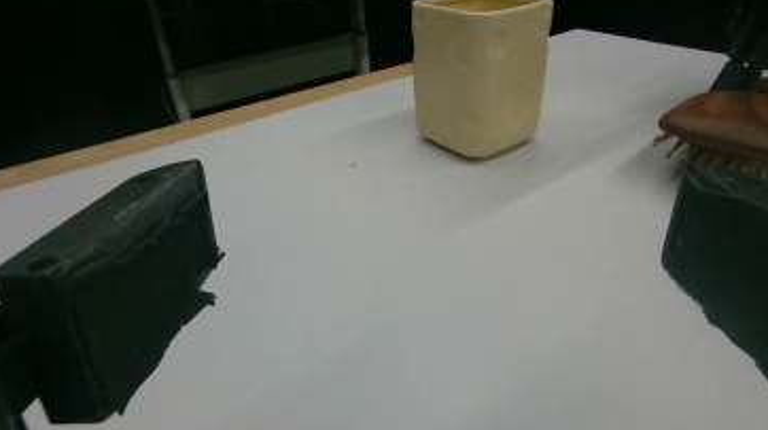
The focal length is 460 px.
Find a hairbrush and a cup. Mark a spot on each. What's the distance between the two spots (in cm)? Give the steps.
Hairbrush: pixel (741, 123), depth ≈ 29.5 cm
Cup: pixel (480, 68), depth ≈ 30.8 cm
Offset across the image ≈ 17.2 cm
Depth offset = 30.8 - 29.5 = 1.3 cm
Total distance = √(offset across the image² + depth offset²) = √(17.2² + 1.3²) = 17.2 cm
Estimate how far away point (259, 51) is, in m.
1.705
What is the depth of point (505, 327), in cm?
21.2
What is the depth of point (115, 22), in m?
1.385
